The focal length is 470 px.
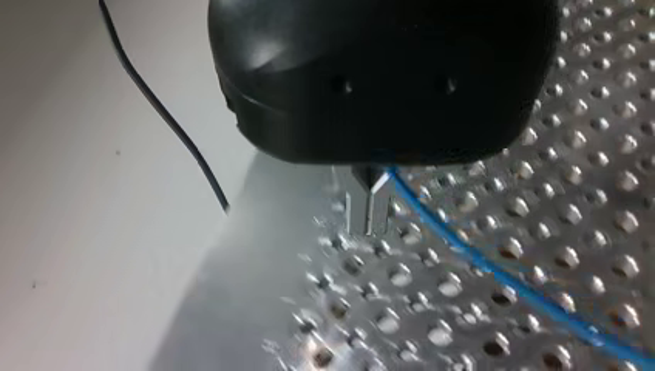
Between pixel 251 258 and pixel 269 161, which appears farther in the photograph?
pixel 269 161

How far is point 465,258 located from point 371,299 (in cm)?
4.2

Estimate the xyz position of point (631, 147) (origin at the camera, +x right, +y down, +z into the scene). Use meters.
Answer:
(0.128, -0.023, 0.203)

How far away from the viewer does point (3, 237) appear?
0.351 metres

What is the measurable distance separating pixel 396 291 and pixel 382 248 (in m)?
0.021

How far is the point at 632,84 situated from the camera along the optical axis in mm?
221

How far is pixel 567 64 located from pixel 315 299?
0.561 ft

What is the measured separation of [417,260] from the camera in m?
0.197

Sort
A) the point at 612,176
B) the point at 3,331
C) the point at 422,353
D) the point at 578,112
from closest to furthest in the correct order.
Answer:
the point at 422,353, the point at 612,176, the point at 578,112, the point at 3,331

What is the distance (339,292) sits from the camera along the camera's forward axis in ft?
0.645

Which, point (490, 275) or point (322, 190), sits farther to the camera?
point (322, 190)

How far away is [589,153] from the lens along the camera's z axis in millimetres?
205

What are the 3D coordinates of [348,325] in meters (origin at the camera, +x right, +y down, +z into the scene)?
(0.006, 0.050, 0.189)

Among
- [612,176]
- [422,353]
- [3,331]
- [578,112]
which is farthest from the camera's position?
[3,331]

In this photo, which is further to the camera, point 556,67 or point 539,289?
point 556,67

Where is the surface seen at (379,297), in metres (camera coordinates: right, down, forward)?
(0.019, 0.040, 0.192)

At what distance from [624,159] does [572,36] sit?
0.082 metres

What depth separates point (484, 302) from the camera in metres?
0.182

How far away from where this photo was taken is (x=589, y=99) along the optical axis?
22.1 centimetres

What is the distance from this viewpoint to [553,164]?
20.6 centimetres

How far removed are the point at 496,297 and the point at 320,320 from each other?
7.0cm

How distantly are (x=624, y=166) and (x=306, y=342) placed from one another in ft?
0.498

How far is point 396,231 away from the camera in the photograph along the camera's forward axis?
206 millimetres
